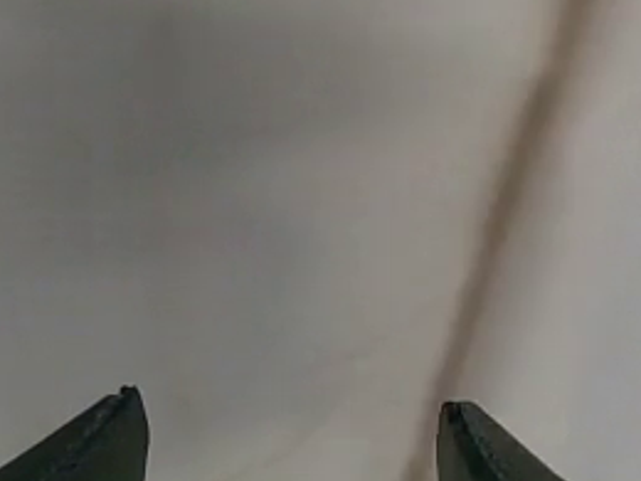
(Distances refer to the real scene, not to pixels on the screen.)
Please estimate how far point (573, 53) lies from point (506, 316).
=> 72 mm.
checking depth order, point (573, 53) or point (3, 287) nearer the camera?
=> Point (3, 287).
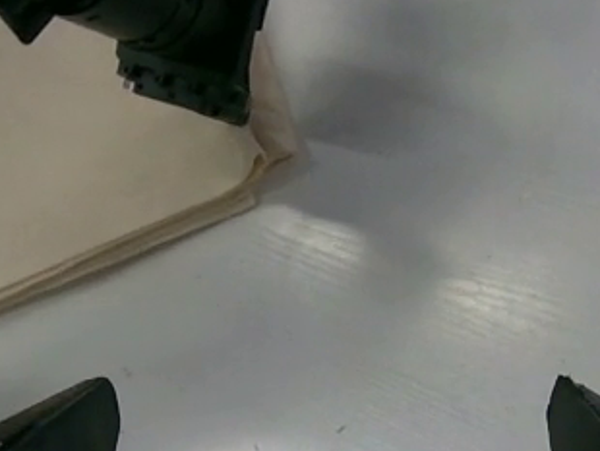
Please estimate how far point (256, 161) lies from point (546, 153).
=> 194 mm.
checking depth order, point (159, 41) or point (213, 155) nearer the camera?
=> Point (159, 41).
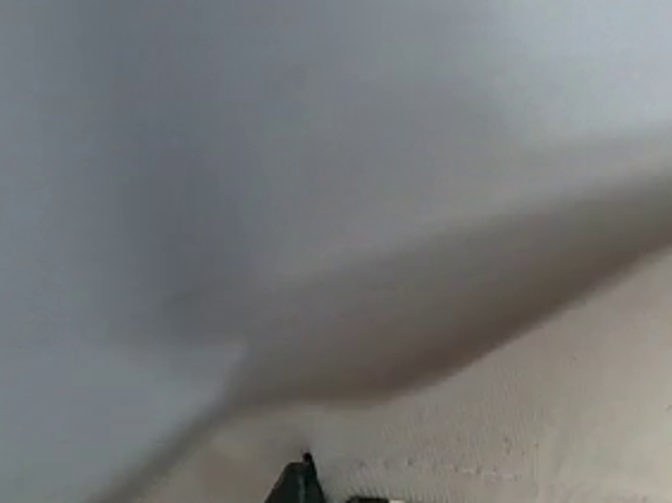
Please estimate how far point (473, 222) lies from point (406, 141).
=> 23 mm.
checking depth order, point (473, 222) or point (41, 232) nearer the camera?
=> Point (41, 232).
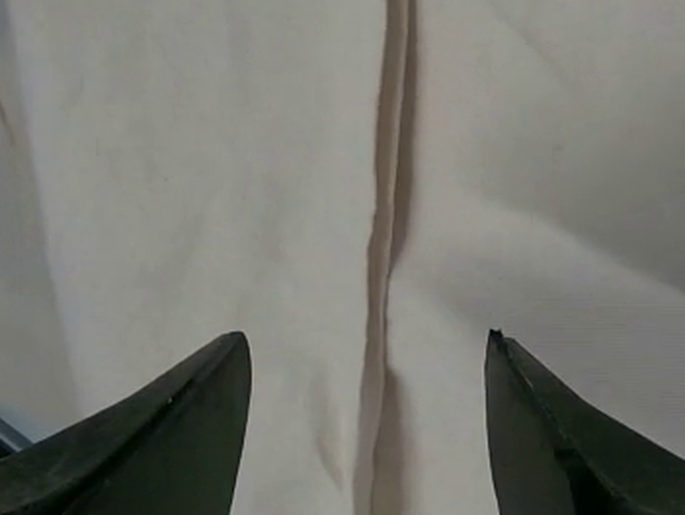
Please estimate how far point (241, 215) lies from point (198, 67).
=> 44 mm.
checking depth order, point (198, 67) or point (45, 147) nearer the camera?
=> Point (198, 67).
